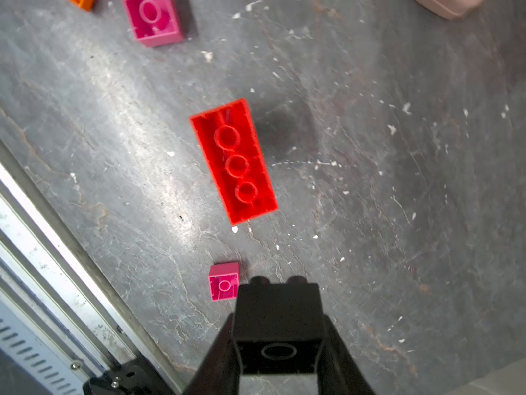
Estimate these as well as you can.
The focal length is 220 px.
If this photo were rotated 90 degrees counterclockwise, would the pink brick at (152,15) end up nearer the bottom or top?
bottom
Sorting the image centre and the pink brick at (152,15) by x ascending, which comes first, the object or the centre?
the object
